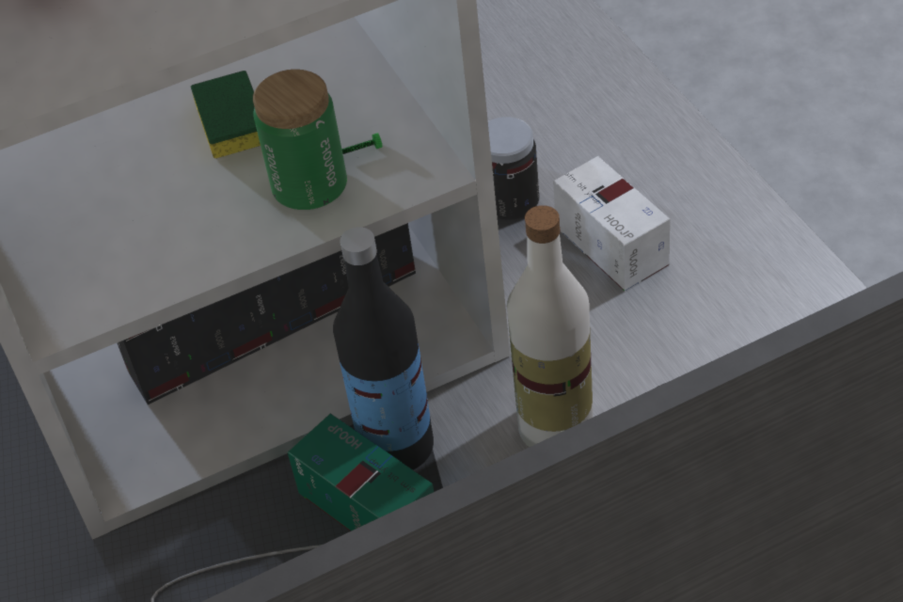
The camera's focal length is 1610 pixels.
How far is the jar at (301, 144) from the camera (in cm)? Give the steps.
Real span ~ 12.7 cm
Opposite edges: (284, 71), (316, 207)
Apparent span = sqrt((316 - 284)**2 + (207 - 71)**2) = 140 px
Depth = focal length * real span / apparent span = 1610 * 12.7 / 140 = 146.1 cm
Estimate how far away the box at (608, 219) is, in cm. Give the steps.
Real span ~ 14.7 cm
Opposite edges: (563, 176), (661, 268)
Apparent span = sqrt((661 - 563)**2 + (268 - 176)**2) = 134 px
Depth = focal length * real span / apparent span = 1610 * 14.7 / 134 = 176.6 cm
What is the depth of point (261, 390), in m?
1.663
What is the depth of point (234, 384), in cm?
167.2
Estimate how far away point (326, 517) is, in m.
1.573
